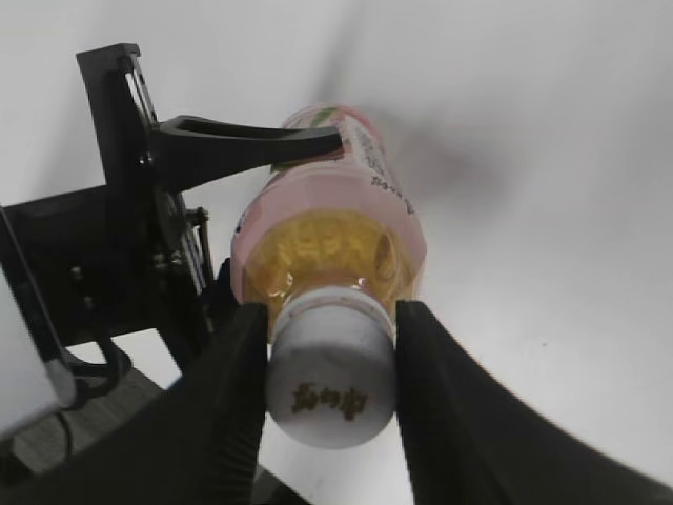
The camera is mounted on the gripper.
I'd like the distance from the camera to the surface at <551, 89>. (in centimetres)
29.8 centimetres

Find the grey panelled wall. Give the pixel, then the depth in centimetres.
I don't see a grey panelled wall.

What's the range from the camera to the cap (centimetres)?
10.7 centimetres

